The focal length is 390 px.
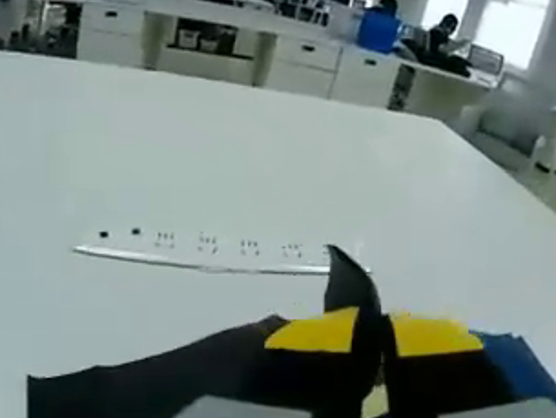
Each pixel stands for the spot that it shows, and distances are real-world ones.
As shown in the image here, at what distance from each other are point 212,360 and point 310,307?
4.11 inches

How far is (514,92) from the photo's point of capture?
227.5cm

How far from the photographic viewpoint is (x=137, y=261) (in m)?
0.334

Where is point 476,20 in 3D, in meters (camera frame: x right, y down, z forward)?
(2.836, -2.743, 4.602)

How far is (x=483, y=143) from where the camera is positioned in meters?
2.303

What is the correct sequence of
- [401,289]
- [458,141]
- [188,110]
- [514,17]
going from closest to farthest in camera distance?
[401,289] < [188,110] < [458,141] < [514,17]

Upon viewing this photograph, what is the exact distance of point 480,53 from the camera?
3468 millimetres

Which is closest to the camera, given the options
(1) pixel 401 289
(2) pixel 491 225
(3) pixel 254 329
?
(3) pixel 254 329

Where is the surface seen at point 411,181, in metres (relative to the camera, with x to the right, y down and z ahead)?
(0.209, -0.042, 0.582)

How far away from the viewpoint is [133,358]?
0.250m

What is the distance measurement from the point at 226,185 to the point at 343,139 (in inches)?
11.69

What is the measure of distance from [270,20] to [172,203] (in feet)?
7.549

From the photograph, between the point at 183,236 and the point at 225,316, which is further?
the point at 183,236

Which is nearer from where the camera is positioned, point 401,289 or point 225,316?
point 225,316

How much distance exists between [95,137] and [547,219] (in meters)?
0.730

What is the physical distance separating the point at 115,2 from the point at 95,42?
242mm

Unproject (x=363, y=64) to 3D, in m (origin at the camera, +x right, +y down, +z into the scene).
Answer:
(0.498, -0.864, 2.157)

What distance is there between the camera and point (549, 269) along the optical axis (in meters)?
0.416

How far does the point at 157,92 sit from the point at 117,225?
419 millimetres

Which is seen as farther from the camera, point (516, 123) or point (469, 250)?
point (516, 123)

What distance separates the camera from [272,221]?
16.80 inches

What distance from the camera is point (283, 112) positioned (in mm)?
749

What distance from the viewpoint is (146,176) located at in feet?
1.482
